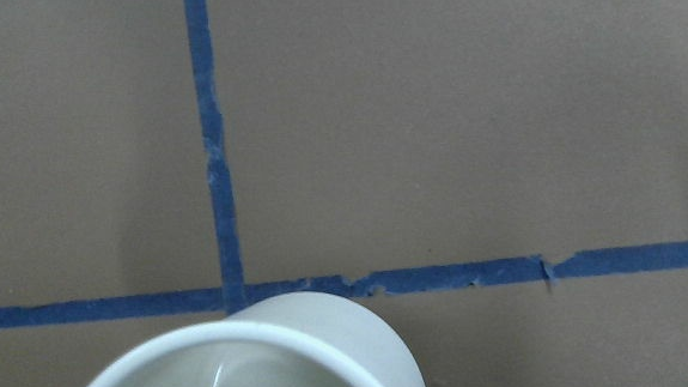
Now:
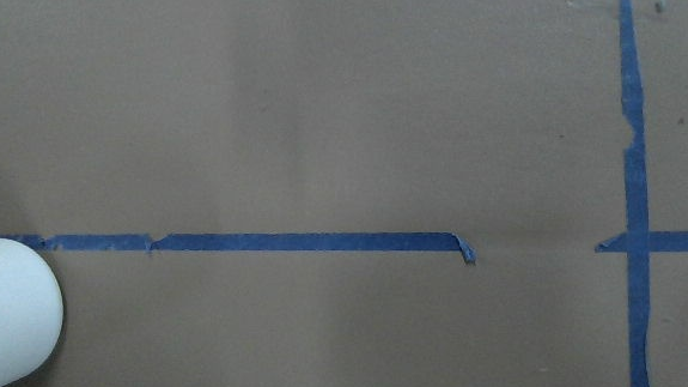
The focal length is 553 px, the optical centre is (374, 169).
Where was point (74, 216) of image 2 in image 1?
[403, 240]
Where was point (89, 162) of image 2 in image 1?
[421, 154]
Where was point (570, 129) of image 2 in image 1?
out of view
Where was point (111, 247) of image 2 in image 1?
[475, 282]
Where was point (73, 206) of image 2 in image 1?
[400, 225]
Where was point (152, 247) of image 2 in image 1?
[551, 274]
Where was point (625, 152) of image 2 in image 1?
out of view
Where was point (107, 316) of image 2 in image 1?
out of view
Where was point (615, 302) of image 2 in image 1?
out of view
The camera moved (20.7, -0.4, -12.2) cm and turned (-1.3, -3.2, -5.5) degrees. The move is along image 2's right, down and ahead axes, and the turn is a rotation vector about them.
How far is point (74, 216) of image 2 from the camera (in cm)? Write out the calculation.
Match in image 1: (403, 240)
Lens distortion: small
Corrected for the turn = (403, 240) rotated by (1.3, 3.2, 5.5) degrees = (428, 232)
Shift in x = 428 - 74 = 354 px
Pixels from centre = 428 - 374 = 54 px
Depth = (focal length * move right - pixels from centre * move ahead) / shift = (553 * 20.7 - 54 * (-12.2)) / 354 = (11447.1 - (-658.8)) / 354 = 12105.9 / 354 = 34.2 cm
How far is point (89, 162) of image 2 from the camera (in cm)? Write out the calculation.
Match in image 1: (421, 154)
Lens distortion: small
Corrected for the turn = (421, 154) rotated by (1.3, 3.2, 5.5) degrees = (454, 147)
Shift in x = 454 - 89 = 365 px
Pixels from centre = 454 - 374 = 80 px
Depth = (focal length * move right - pixels from centre * move ahead) / shift = (553 * 20.7 - 80 * (-12.2)) / 365 = (11447.1 - (-976)) / 365 = 12423.1 / 365 = 34.0 cm
